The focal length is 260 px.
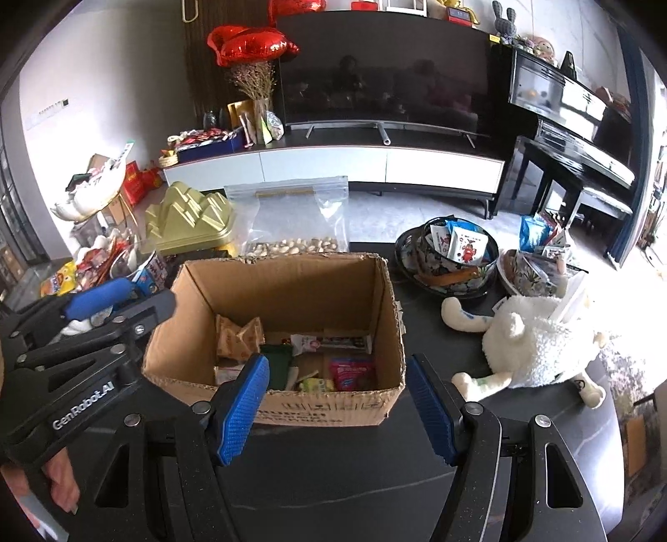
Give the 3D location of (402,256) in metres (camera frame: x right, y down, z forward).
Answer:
(0.123, -0.058, 0.477)

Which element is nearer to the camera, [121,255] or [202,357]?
[202,357]

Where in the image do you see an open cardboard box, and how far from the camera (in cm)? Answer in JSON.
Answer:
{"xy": [284, 292], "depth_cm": 30.9}

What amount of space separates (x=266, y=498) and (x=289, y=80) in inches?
64.94

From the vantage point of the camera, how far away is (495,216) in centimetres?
137.8

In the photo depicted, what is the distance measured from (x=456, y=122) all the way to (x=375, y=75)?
22.12 inches

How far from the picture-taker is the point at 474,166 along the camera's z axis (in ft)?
3.678

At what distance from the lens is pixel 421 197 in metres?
1.478

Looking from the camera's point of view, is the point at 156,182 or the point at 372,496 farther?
the point at 156,182

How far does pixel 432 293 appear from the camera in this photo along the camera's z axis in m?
0.431

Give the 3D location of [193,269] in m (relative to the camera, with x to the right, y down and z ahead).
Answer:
(-0.177, -0.021, 0.279)

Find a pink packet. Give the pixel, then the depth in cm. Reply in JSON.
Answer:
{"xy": [352, 371], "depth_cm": 31.4}

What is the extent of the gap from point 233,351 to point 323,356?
0.121 meters

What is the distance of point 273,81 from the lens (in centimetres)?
106.2

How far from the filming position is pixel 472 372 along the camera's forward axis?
0.327 meters

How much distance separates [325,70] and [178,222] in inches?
49.87

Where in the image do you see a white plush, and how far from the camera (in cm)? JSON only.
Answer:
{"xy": [538, 342], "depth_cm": 24.9}

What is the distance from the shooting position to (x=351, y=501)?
0.726ft

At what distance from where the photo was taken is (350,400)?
0.182 m

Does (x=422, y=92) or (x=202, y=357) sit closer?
(x=202, y=357)
